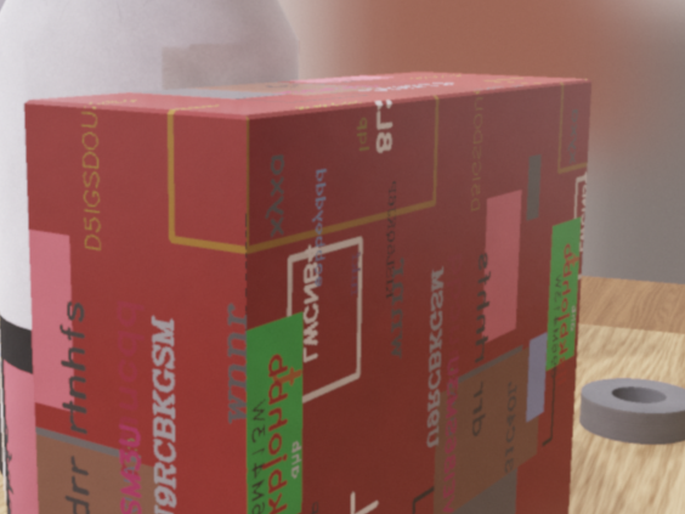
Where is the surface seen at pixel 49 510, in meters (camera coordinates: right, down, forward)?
(-0.065, 0.056, 0.271)

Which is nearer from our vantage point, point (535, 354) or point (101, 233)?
point (101, 233)

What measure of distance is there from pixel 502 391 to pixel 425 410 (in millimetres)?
44

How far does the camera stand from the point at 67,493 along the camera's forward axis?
267mm

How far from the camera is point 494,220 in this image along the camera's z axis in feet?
1.04

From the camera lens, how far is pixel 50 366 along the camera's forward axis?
10.36 inches

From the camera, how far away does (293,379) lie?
24.7cm

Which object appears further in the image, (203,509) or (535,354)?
(535,354)

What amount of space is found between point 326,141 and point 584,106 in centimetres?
13.7

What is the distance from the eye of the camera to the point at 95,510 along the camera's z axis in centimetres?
26.3

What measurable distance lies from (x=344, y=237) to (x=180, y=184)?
0.04 meters

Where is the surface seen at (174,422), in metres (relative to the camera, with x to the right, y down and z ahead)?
(-0.034, 0.033, 0.246)

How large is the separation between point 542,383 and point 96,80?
0.15m

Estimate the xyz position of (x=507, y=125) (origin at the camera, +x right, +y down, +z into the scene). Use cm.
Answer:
(4.3, -3.4, 31.7)

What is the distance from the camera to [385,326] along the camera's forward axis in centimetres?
27.6

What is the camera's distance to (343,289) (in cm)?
25.9

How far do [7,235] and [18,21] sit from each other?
0.191ft

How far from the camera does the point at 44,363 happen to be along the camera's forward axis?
0.26 m

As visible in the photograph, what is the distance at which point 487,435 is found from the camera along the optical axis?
329 mm
